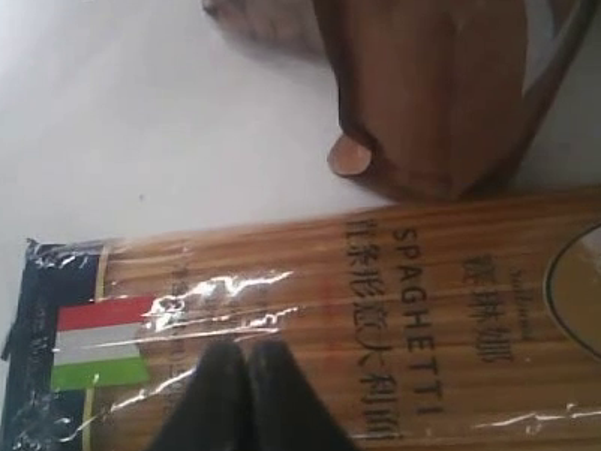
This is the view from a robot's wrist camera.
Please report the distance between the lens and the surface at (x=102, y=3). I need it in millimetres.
352 millimeters
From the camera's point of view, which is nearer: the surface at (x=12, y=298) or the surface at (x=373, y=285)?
The surface at (x=373, y=285)
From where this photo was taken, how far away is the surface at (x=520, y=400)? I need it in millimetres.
225 millimeters
